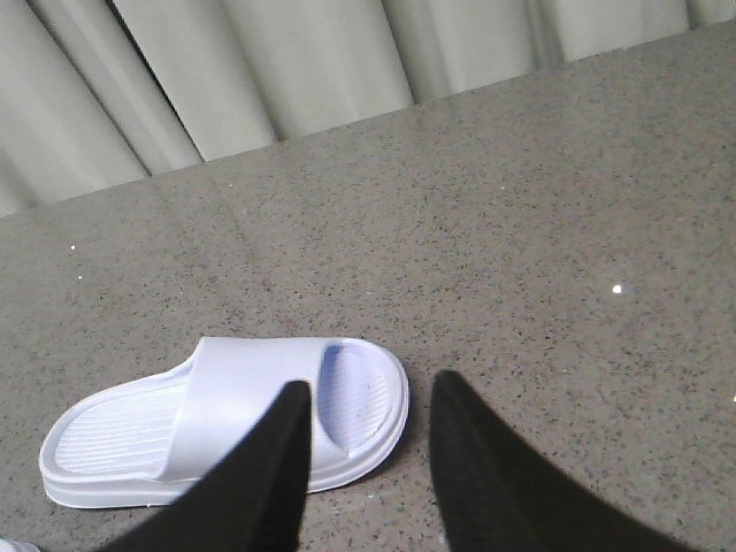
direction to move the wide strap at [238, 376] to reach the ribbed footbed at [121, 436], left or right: left
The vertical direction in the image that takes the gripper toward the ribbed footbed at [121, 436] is down.
